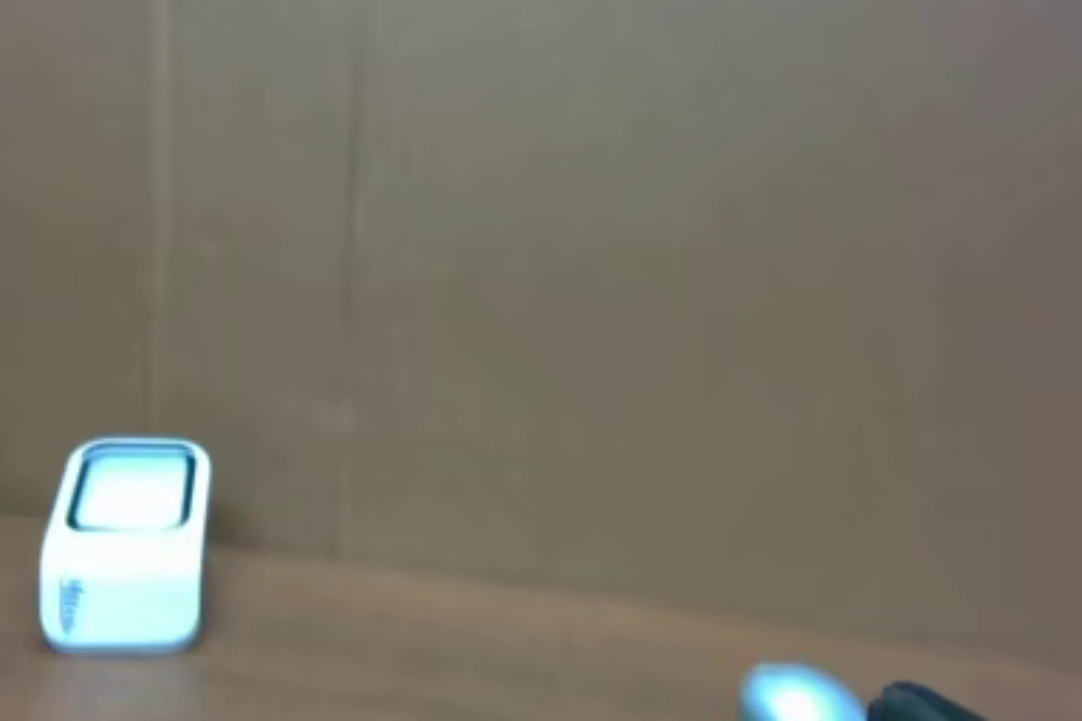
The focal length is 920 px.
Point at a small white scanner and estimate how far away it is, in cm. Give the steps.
Position in the image: (128, 518)
Endpoints: (115, 652), (131, 440)
Span in the image = √((131 − 115)² + (652 − 440)²) = 213 px
Physical span ≈ 13.7 cm
Depth = focal length × physical span ÷ span in the image = 920 × 13.7 ÷ 213 = 59.2 cm
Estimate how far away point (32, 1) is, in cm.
62.1
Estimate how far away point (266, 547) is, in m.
0.68
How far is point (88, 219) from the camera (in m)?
0.65
